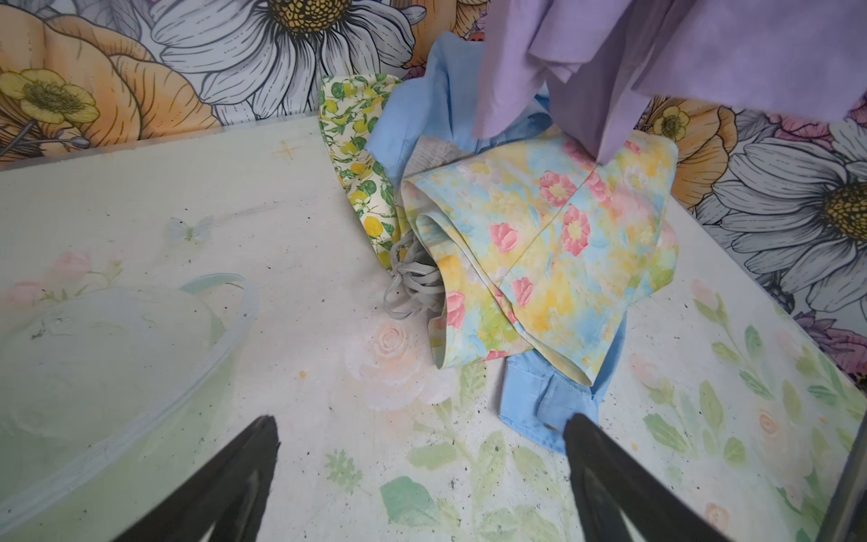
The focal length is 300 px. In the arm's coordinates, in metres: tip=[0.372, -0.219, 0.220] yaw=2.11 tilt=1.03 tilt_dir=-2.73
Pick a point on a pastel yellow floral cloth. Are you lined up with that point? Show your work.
Pastel yellow floral cloth: pixel (537, 226)
Where the gripper would land if lowered vertically: (371, 453)
Error right in the image ≈ 0.158 m
Error up in the image ≈ 0.197 m
Image right, in the arm's axes = (cos(yaw), sin(yaw)) = (cos(2.11), sin(2.11)) = (-0.513, 0.858)
Image up, in the arm's axes = (-sin(yaw), cos(yaw)) = (-0.858, -0.513)
Move = error right × image right + error up × image up = 0.158 × (-0.513, 0.858) + 0.197 × (-0.858, -0.513) = (-0.250, 0.035) m
New position = tip + move = (0.372, -0.219) + (-0.250, 0.035) = (0.122, -0.184) m
Length of the move = √((-0.250)² + 0.035²) = 0.252 m
Lined up (within 0.02 m)? 0.252 ≥ 0.02, so no
